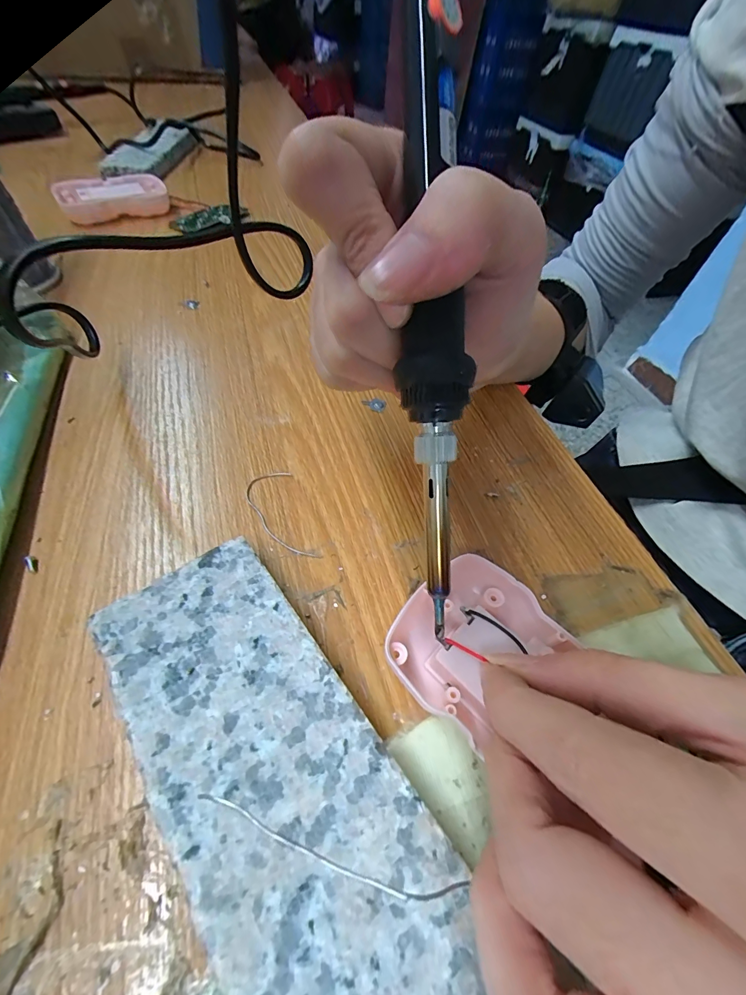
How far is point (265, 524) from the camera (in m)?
0.165
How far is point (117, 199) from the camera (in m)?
0.326
